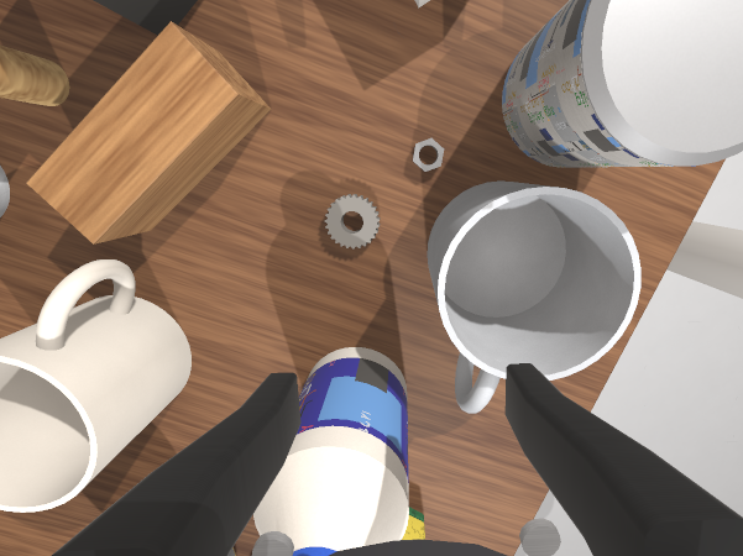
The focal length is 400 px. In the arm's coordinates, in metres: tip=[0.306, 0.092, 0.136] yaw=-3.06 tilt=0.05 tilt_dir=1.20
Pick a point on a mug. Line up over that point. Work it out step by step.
Mug: at (529, 282)
Going straight down, the gripper lands at: (403, 277)
Error right in the picture ≈ 0.077 m
Error up in the picture ≈ -0.004 m
Picture right, in the arm's axes = (cos(yaw), sin(yaw)) = (cos(-3.06), sin(-3.06)) = (-0.997, -0.082)
Picture up, in the arm's axes = (-sin(yaw), cos(yaw)) = (0.082, -0.997)
Move = error right × picture right + error up × picture up = 0.077 × (-0.997, -0.082) + (-0.004) × (0.082, -0.997) = (-0.077, -0.002) m
New position = tip + move = (0.306, 0.092) + (-0.077, -0.002) = (0.229, 0.090) m
Length of the move = √((-0.077)² + (-0.002)²) = 0.077 m
Already lined up (within 0.02 m)? 0.077 ≥ 0.02, so no
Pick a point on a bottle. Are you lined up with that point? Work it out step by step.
Bottle: at (344, 460)
Going straight down, the gripper lands at: (403, 277)
Error right in the picture ≈ -0.025 m
Error up in the picture ≈ -0.049 m
Picture right, in the arm's axes = (cos(yaw), sin(yaw)) = (cos(-3.06), sin(-3.06)) = (-0.997, -0.082)
Picture up, in the arm's axes = (-sin(yaw), cos(yaw)) = (0.082, -0.997)
Move = error right × picture right + error up × picture up = -0.025 × (-0.997, -0.082) + (-0.049) × (0.082, -0.997) = (0.021, 0.051) m
New position = tip + move = (0.306, 0.092) + (0.021, 0.051) = (0.327, 0.143) m
Length of the move = √(0.021² + 0.051²) = 0.055 m
Lined up (within 0.02 m)? 0.055 ≥ 0.02, so no
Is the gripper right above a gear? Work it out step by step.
Gear: at (339, 225)
Going straight down, the gripper lands at: (403, 277)
Error right in the picture ≈ -0.035 m
Error up in the picture ≈ 0.035 m
Picture right, in the arm's axes = (cos(yaw), sin(yaw)) = (cos(-3.06), sin(-3.06)) = (-0.997, -0.082)
Picture up, in the arm's axes = (-sin(yaw), cos(yaw)) = (0.082, -0.997)
Move = error right × picture right + error up × picture up = -0.035 × (-0.997, -0.082) + 0.035 × (0.082, -0.997) = (0.038, -0.032) m
New position = tip + move = (0.306, 0.092) + (0.038, -0.032) = (0.344, 0.060) m
Length of the move = √(0.038² + (-0.032)²) = 0.050 m
Lined up (within 0.02 m)? 0.050 ≥ 0.02, so no
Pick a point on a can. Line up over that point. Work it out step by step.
Can: at (666, 66)
Going straight down, the gripper lands at: (403, 277)
Error right in the picture ≈ 0.082 m
Error up in the picture ≈ 0.093 m
Picture right, in the arm's axes = (cos(yaw), sin(yaw)) = (cos(-3.06), sin(-3.06)) = (-0.997, -0.082)
Picture up, in the arm's axes = (-sin(yaw), cos(yaw)) = (0.082, -0.997)
Move = error right × picture right + error up × picture up = 0.082 × (-0.997, -0.082) + 0.093 × (0.082, -0.997) = (-0.074, -0.099) m
New position = tip + move = (0.306, 0.092) + (-0.074, -0.099) = (0.232, -0.007) m
Length of the move = √((-0.074)² + (-0.099)²) = 0.124 m
Already lined up (within 0.02 m)? 0.124 ≥ 0.02, so no
